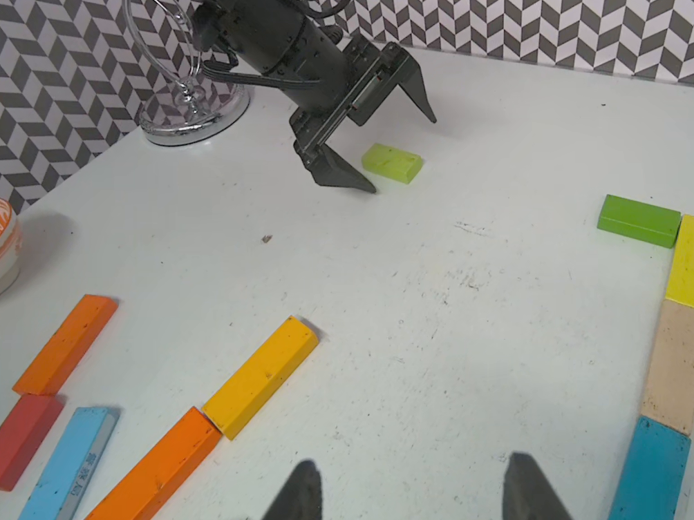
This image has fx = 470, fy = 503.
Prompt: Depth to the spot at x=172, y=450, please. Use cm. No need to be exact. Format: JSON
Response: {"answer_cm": 34}

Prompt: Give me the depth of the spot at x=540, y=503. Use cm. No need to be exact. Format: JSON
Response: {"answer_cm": 8}

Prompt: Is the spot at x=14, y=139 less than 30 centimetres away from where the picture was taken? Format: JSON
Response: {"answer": false}

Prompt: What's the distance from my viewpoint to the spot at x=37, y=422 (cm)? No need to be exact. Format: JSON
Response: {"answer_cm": 38}

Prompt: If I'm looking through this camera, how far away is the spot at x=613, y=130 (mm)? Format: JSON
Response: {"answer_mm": 455}

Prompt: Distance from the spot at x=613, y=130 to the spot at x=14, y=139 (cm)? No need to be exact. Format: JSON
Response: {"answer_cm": 71}

